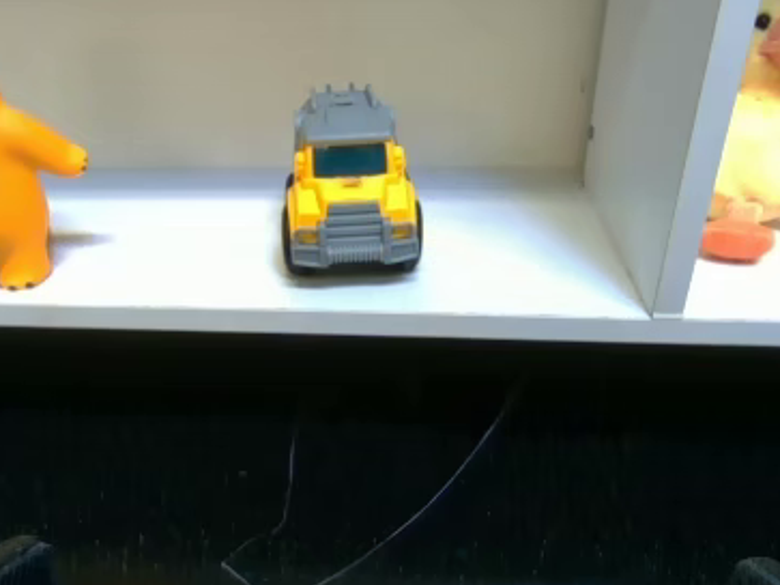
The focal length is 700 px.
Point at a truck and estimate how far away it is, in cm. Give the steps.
Pixel: (353, 183)
Edges: (289, 179), (411, 179)
Span in pixels = 411 - 289 = 122 px
Physical span ≈ 5.4 cm
Depth = focal length · physical span / span in pixels = 700 · 5.4 / 122 = 31.0 cm
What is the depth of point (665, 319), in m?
0.28
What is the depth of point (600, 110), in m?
0.40
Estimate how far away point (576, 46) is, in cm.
41.0
